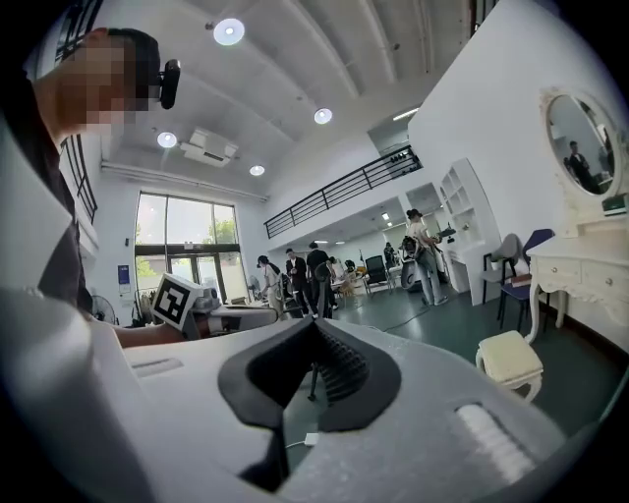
**Work out which of the spot at pixel column 254, row 170 and the spot at pixel column 375, row 297 is closer to the camera.**
spot at pixel column 375, row 297

**is the spot at pixel column 219, row 175 more distant from the lens than the spot at pixel column 379, row 270
Reply YES or NO.**
YES

**Now find how far the spot at pixel column 194, row 148 is from the spot at pixel column 224, row 216. Answer in metres. Round it. Leave out the unit.**
2.5

**how far is it the spot at pixel column 379, row 270 to the spot at pixel column 254, row 170
Answer in metres. Round it. Leave out the unit.**
4.9

**Does the spot at pixel column 224, row 216 appear deeper in the image than the spot at pixel column 194, row 148? Reply YES or NO.**
YES

**What distance is there between the spot at pixel column 375, row 297 and the spot at pixel column 226, row 309 (metres)? Round it. Leave out the unit.**
3.7

**How far off is the spot at pixel column 226, row 309 from whoever took this picture (metres)? Round it. Leave out the unit.**
0.2

